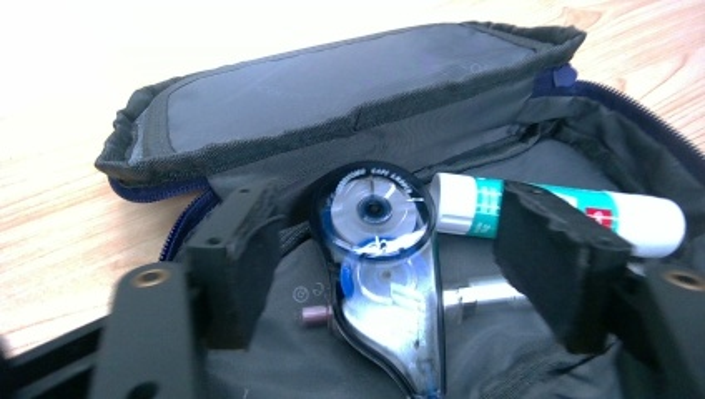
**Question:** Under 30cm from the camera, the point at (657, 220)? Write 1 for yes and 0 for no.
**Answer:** 1

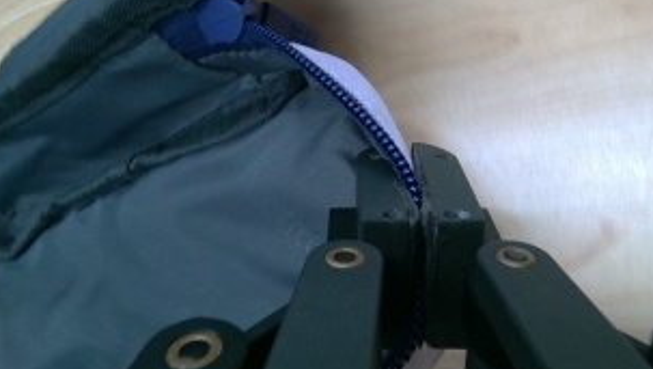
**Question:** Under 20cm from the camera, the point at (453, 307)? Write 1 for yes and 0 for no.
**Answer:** 1

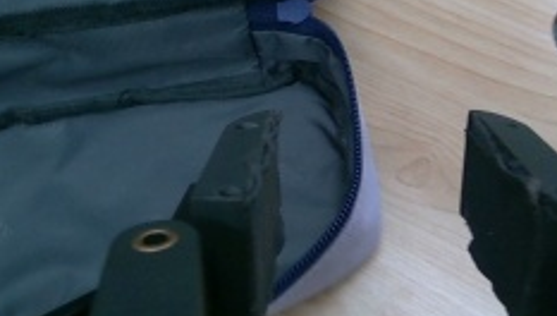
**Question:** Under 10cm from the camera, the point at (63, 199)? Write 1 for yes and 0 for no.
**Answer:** 0

